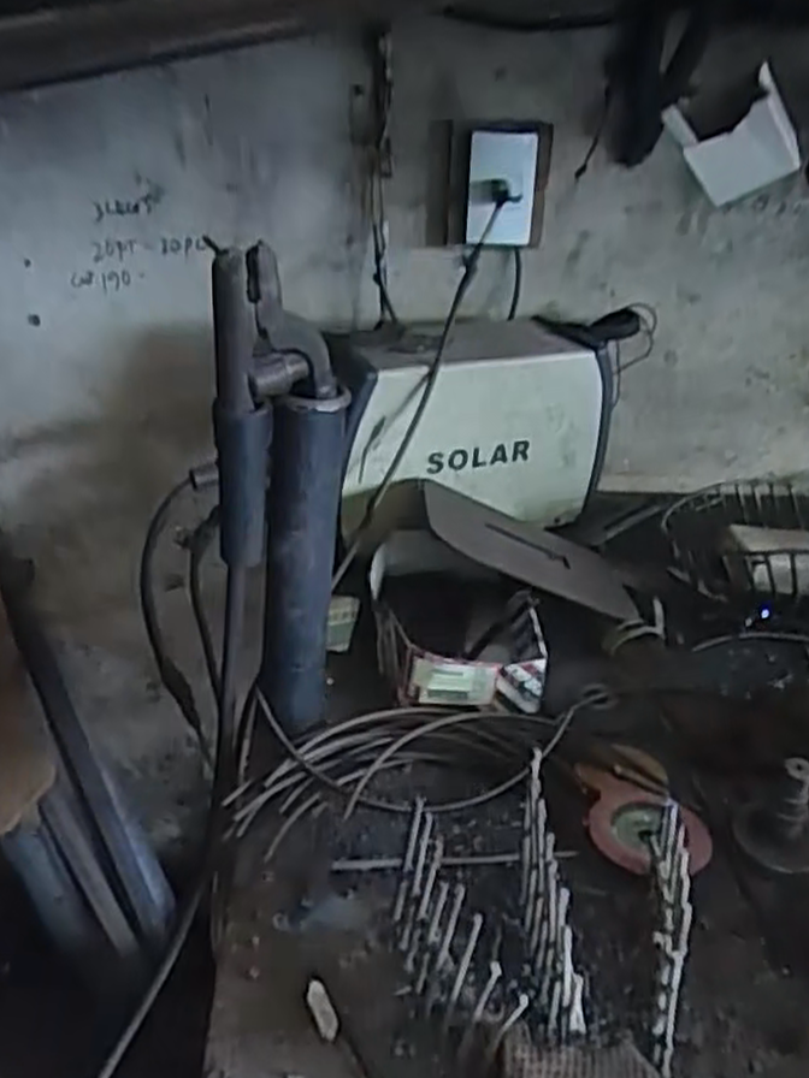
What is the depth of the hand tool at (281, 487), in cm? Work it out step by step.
Edges: (272, 249), (281, 729)
True size across the line of sight ~ 33.7 cm
Size in the image = sqrt((281 - 272)**2 + (729 - 249)**2) = 480 px
Focal length ~ 940 px
Distance = focal length * true size / size in the image = 940 * 33.7 / 480 = 66.0 cm
